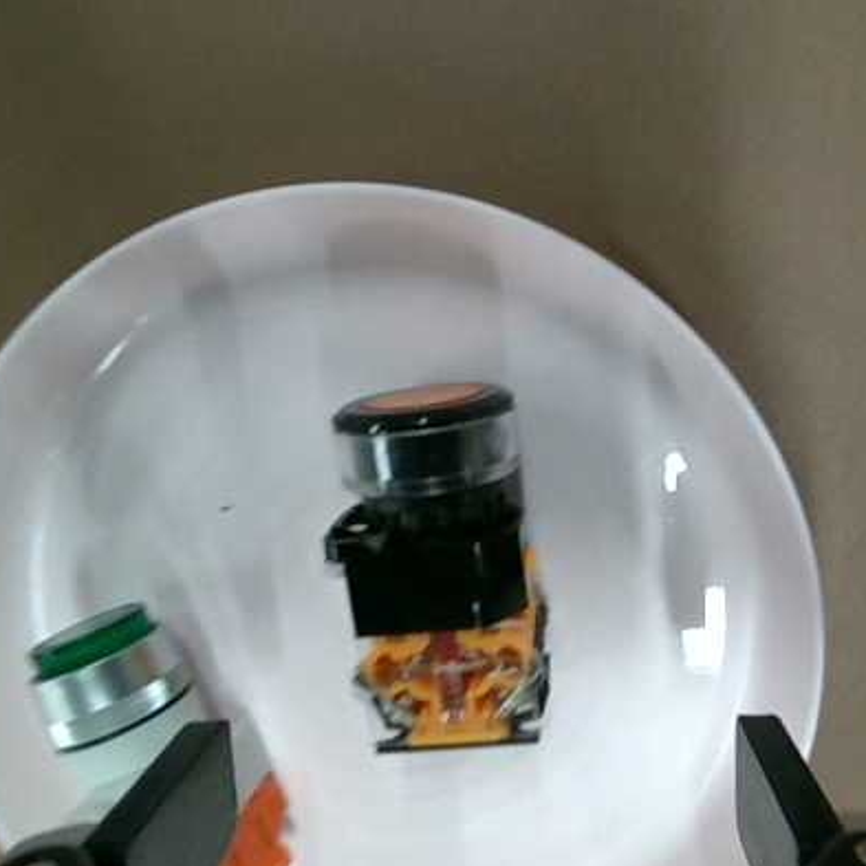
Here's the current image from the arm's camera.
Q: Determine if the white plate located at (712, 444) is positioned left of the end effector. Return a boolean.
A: false
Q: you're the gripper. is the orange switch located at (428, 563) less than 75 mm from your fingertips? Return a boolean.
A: true
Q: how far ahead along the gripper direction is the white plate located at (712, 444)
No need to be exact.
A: 1 cm
